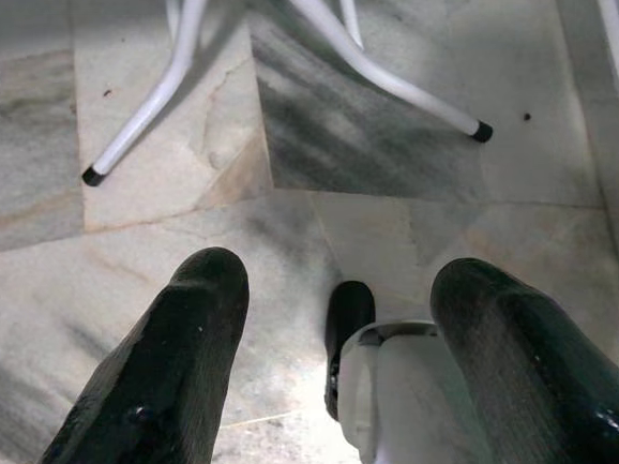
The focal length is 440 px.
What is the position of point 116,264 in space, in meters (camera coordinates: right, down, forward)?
(-0.291, 0.048, 0.656)

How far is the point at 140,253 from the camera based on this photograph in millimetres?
657

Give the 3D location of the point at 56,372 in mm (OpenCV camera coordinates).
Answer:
(-373, 207, 638)

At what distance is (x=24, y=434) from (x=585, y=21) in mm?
1030

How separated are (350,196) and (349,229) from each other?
0.051 meters

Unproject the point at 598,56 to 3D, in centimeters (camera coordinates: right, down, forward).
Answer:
(42.3, -25.8, 63.9)

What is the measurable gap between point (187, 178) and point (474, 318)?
0.635 m

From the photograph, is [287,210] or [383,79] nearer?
[383,79]

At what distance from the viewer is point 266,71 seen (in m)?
0.697

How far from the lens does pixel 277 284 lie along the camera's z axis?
2.138 feet

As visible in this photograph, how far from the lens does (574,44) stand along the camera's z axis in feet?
2.241

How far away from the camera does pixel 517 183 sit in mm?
668

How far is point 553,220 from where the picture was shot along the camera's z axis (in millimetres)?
659

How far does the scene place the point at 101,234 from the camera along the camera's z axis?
2.172ft

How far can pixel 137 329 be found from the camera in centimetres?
6.8

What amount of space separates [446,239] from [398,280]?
0.312ft

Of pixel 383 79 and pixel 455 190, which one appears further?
pixel 455 190

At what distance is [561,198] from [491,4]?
1.093 feet

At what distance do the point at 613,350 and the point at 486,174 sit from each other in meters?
0.317

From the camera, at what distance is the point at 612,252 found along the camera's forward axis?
0.651 metres

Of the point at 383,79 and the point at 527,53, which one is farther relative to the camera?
the point at 527,53
